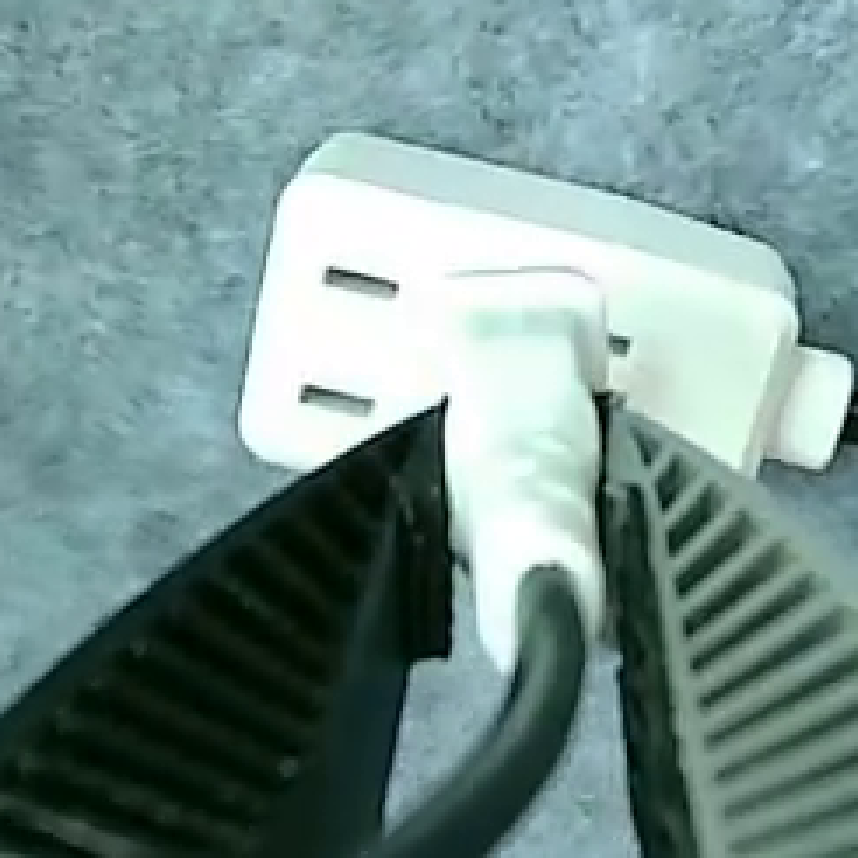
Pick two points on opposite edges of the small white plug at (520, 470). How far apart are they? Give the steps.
Real span ≈ 1.2 cm
Endpoints: (445, 474), (599, 467)
Span in pixels = √((599 − 445)² + (474 − 467)²) = 154 px
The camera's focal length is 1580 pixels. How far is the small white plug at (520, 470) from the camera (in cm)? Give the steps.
Depth = focal length × real span ÷ span in pixels = 1580 × 1.2 ÷ 154 = 12.3 cm
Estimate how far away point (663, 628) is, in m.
0.10
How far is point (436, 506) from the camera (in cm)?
12.1
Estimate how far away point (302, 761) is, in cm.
9.3
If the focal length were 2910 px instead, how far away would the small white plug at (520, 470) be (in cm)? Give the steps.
Depth = focal length × real span ÷ span in pixels = 2910 × 1.2 ÷ 154 = 22.7 cm
